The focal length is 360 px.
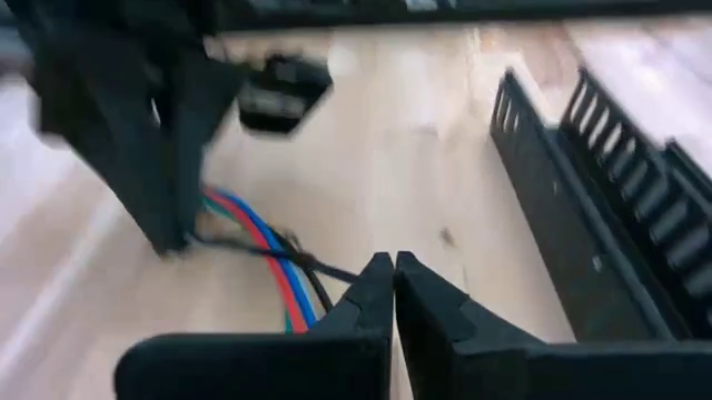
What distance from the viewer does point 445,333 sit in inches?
2.41

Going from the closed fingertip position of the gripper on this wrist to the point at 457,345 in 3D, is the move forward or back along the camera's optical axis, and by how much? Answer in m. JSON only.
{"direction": "back", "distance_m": 0.052}

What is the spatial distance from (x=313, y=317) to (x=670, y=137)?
264 mm

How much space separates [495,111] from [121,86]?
210mm

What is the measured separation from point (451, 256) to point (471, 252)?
0.037 ft

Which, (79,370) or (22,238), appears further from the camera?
(22,238)

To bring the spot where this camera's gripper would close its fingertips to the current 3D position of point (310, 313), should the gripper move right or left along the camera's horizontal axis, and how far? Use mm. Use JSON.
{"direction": "left", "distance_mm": 33}

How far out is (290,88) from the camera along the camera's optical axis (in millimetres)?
199

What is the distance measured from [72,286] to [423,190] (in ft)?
0.665

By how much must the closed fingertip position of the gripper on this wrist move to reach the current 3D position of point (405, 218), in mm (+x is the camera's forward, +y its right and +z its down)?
(102, 17, -10)

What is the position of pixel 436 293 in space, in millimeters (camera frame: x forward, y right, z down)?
(76, 17, 19)

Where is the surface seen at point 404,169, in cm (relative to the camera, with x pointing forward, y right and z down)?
(23.7, 3.0, -2.2)

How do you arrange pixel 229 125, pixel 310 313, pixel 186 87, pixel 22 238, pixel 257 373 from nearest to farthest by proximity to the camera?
1. pixel 257 373
2. pixel 186 87
3. pixel 310 313
4. pixel 22 238
5. pixel 229 125

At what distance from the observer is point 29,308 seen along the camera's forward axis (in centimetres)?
18.4

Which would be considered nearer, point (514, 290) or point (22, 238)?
point (514, 290)

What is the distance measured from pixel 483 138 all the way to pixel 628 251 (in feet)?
0.364

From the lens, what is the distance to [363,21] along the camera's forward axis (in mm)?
375

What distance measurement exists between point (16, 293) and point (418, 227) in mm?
219

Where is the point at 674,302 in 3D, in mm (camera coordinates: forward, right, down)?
(165, 146, 46)

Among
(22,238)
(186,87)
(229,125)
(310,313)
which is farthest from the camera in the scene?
(229,125)

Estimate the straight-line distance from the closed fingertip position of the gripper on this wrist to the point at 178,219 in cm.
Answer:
8.5

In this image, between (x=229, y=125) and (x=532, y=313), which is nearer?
(x=532, y=313)

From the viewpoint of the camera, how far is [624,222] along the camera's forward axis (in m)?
0.191

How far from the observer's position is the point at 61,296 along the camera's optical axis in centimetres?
18.7

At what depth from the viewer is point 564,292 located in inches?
6.60

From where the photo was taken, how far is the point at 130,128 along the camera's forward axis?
13.3 centimetres

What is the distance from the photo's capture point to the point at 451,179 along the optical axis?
22.9 cm
